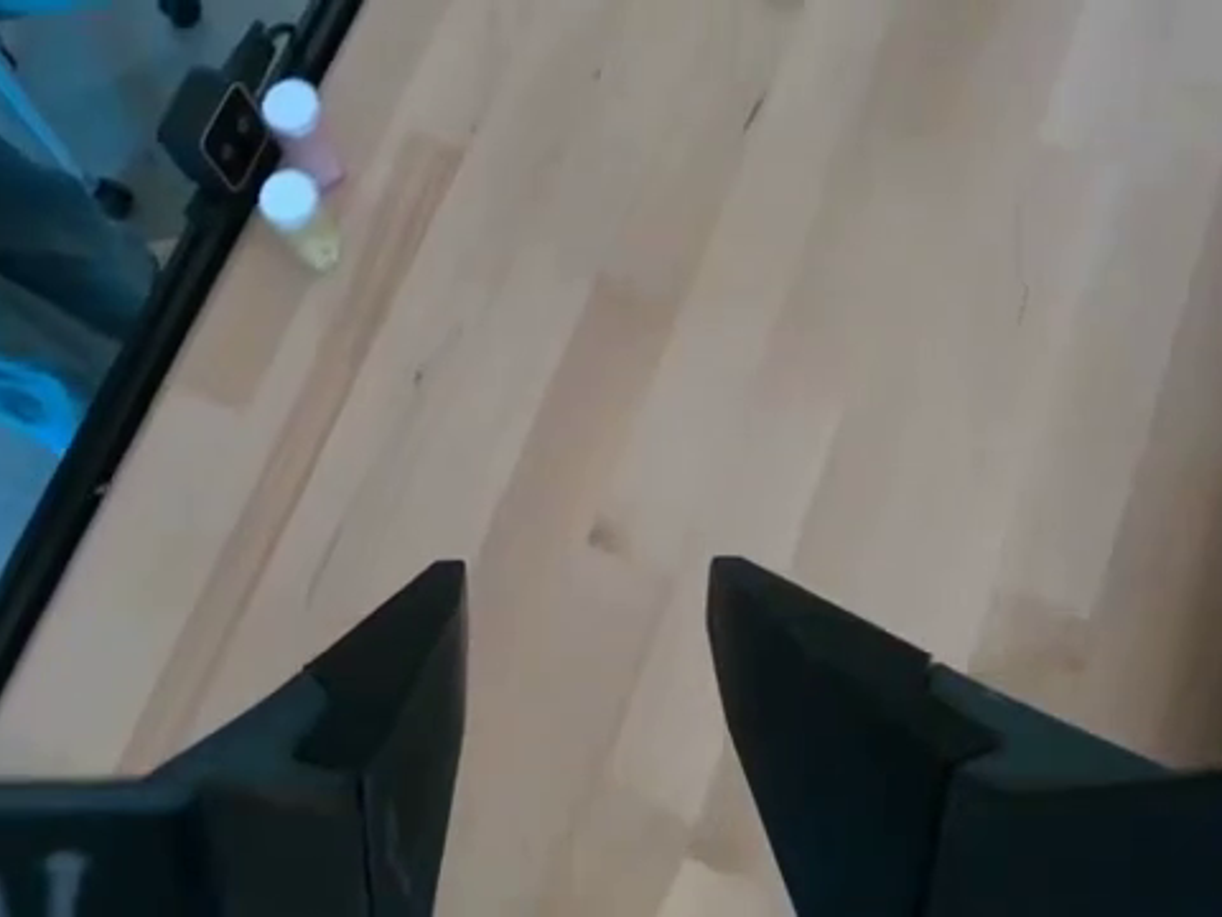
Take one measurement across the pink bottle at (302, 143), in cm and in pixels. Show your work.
Real size: about 5.5 cm
Edge pixels: (281, 81), (316, 182)
Size in the image = sqrt((316 - 281)^2 + (182 - 81)^2) = 107 px
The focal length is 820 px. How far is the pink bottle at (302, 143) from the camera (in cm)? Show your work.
Distance = focal length * real size / size in the image = 820 * 5.5 / 107 = 42.1 cm
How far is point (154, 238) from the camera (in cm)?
136.5
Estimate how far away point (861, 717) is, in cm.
7.0
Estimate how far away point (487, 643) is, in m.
0.396
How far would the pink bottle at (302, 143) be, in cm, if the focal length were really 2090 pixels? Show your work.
Distance = focal length * real size / size in the image = 2090 * 5.5 / 107 = 107.4 cm
